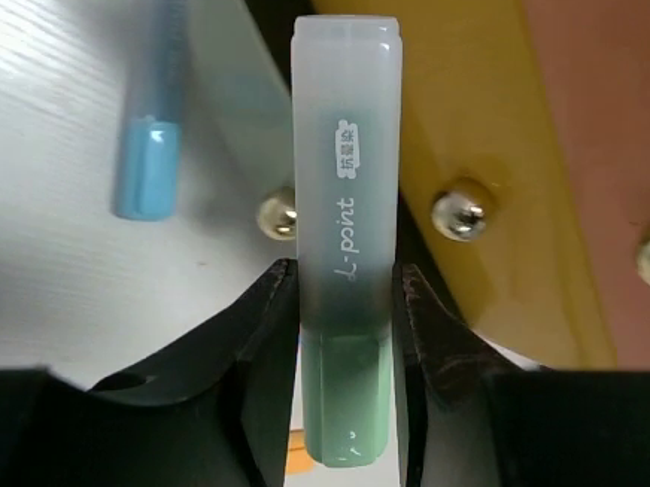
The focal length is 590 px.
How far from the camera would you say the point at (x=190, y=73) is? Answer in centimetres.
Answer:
~27 centimetres
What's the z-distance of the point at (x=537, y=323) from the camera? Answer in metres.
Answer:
~0.25 metres
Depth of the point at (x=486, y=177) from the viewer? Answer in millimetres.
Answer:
~196 millimetres
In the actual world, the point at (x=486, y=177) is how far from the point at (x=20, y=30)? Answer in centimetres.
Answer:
~19 centimetres
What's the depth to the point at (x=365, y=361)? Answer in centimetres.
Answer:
~14 centimetres
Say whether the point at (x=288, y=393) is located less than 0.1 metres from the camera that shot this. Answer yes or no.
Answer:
no
